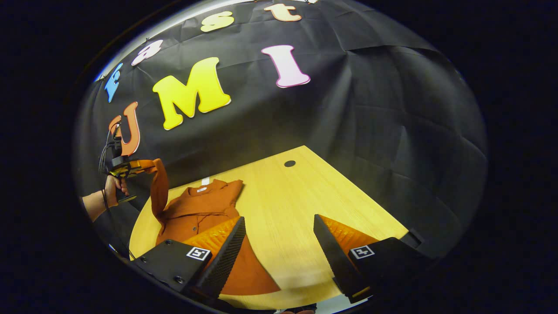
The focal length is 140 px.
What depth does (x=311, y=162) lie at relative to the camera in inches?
24.40

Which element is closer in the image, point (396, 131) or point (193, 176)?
point (396, 131)

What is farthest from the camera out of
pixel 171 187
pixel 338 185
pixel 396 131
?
pixel 171 187

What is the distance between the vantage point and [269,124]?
66.1cm

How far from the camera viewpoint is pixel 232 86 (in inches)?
20.37

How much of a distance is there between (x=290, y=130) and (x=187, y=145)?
54.1 centimetres

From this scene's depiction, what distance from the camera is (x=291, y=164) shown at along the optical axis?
0.66 m

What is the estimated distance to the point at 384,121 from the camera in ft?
1.76

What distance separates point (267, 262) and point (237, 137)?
23.36 inches

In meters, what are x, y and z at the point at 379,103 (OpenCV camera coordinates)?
(0.509, -0.329, 0.514)

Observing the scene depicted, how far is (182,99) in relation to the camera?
0.47 meters

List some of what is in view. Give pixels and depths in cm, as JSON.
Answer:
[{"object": "pale wooden table", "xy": [297, 204], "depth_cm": 41.5}, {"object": "rust-orange long-sleeved garment", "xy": [204, 217], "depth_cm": 42.2}]

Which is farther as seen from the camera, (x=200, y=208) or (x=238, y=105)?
(x=238, y=105)

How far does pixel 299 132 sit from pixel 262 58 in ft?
1.62

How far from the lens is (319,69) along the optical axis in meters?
0.56

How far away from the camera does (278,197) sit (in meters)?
0.47

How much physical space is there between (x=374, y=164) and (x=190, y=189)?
104.6cm

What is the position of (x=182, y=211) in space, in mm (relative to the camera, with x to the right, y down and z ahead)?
(-415, 247, 451)
